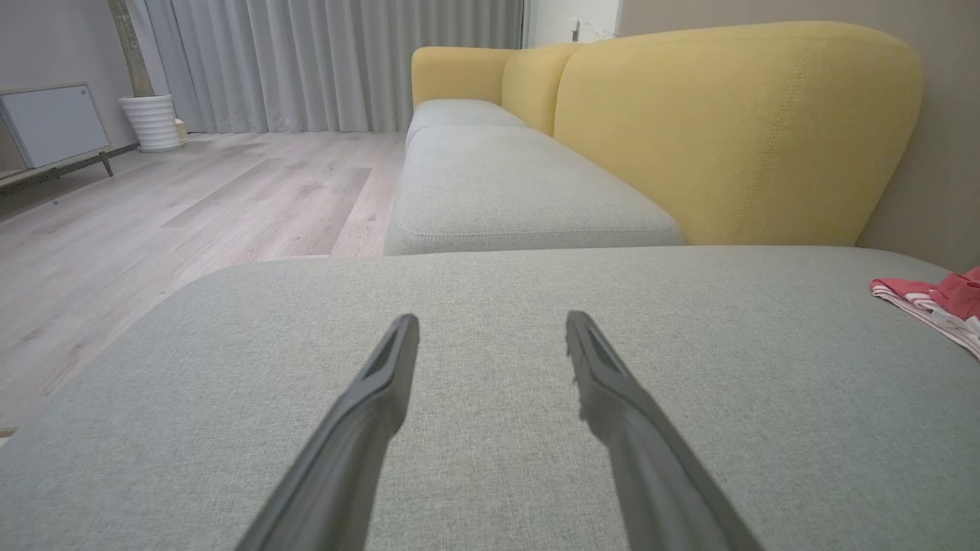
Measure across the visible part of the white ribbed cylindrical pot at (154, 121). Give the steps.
Real size ≈ 27.8 cm
Endpoints: (133, 127), (175, 117)
Size in pixels = √((175 − 133)² + (127 − 117)²) = 43 px
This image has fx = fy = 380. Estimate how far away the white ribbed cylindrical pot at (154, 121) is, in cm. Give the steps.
Depth = focal length × real size / size in pixels = 380 × 27.8 / 43 = 245.7 cm
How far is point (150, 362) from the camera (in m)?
0.299
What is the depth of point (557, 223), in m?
0.658
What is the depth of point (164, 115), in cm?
255.2
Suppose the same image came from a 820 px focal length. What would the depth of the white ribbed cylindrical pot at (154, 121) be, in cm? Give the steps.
Depth = focal length × real size / size in pixels = 820 × 27.8 / 43 = 530.1 cm
